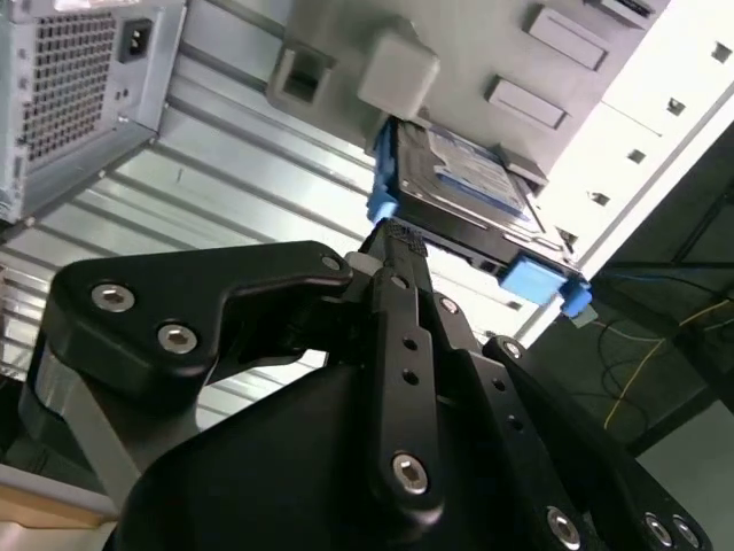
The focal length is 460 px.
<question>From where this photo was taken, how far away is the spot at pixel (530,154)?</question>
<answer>roughly 34.0 centimeters</answer>
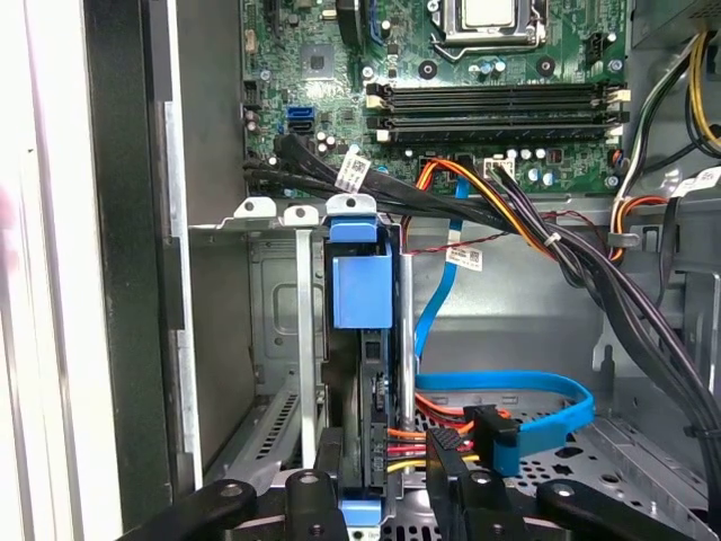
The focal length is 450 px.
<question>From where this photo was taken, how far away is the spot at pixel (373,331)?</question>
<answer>roughly 16.7 centimeters</answer>
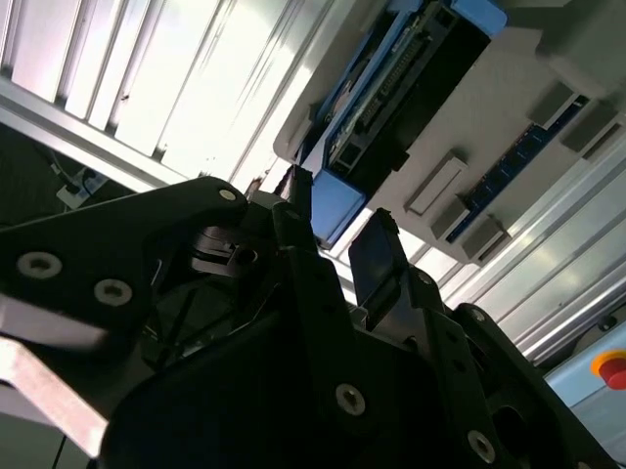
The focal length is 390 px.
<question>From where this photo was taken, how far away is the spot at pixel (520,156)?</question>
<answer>roughly 28.1 centimeters</answer>
